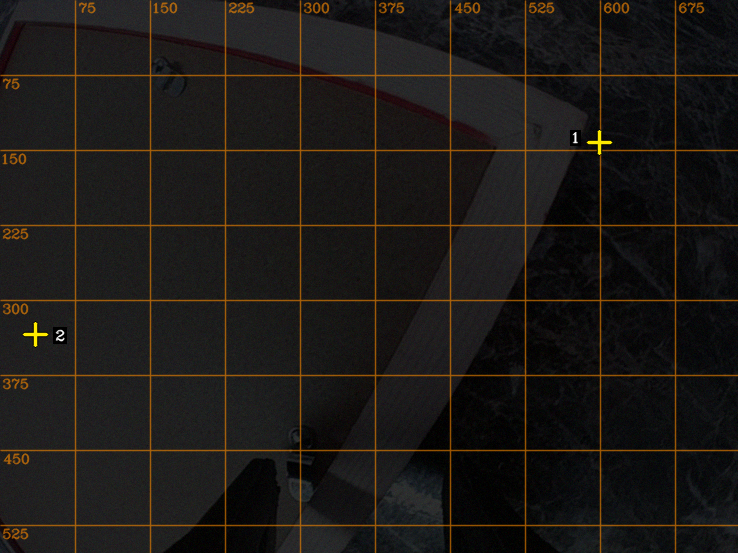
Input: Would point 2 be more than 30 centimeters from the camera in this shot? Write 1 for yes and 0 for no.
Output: 0
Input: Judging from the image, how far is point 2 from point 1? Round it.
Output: It's about 23 centimeters.
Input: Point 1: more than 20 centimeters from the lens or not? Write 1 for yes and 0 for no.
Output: 0
